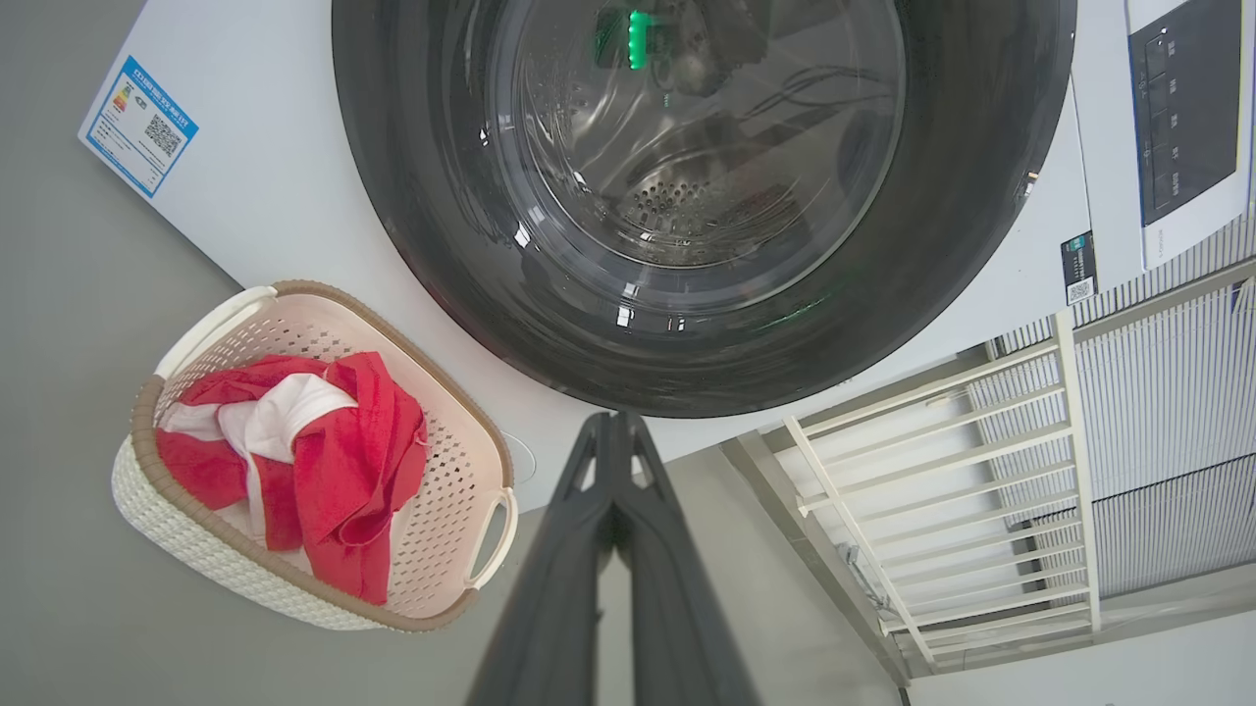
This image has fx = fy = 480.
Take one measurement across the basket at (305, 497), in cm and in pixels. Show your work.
Physical span: about 25.3 cm
Edge pixels: (237, 592), (414, 347)
Span in pixels = sqrt((414 - 237)^2 + (592 - 347)^2) = 302 px
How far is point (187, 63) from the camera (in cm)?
34.0
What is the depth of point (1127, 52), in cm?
28.1
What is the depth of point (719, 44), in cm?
35.2
